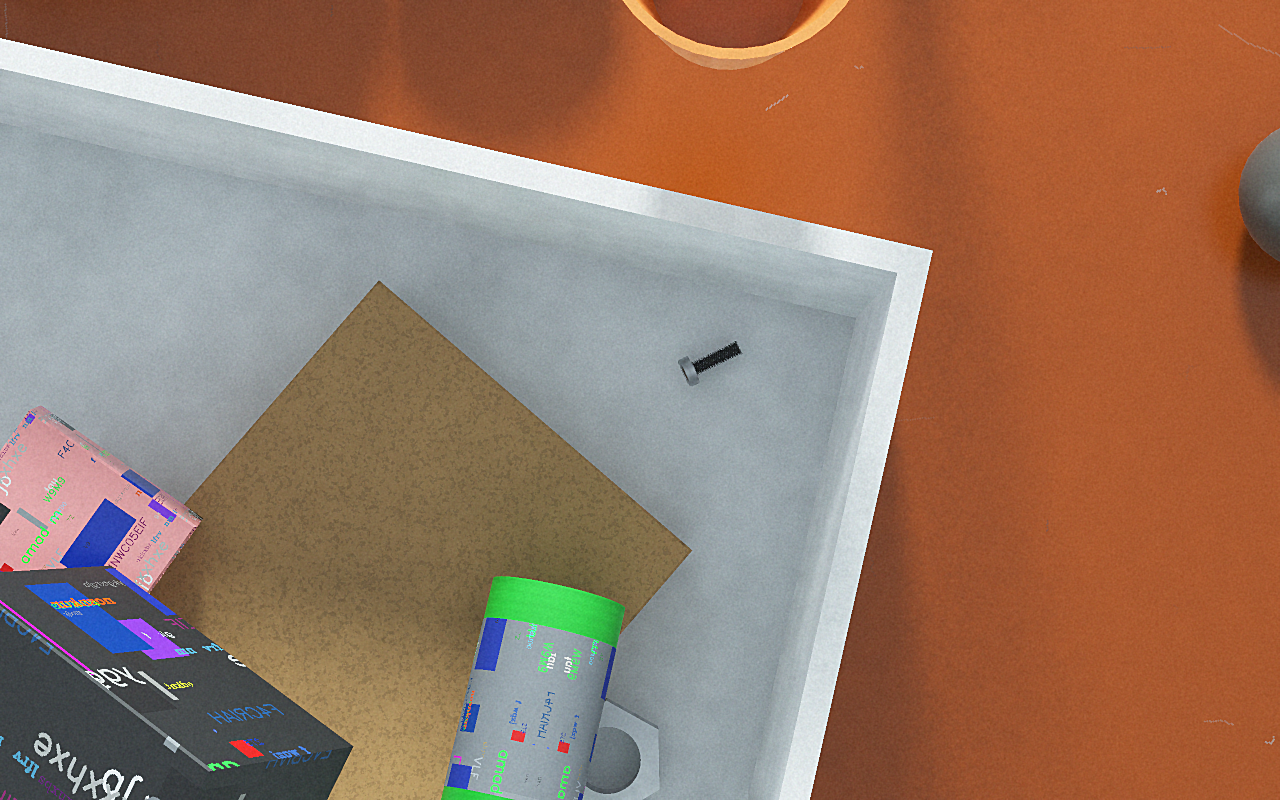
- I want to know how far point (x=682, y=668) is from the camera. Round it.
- about 102 cm
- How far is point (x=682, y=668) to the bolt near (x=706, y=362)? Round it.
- about 12 cm
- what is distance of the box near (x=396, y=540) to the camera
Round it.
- about 98 cm
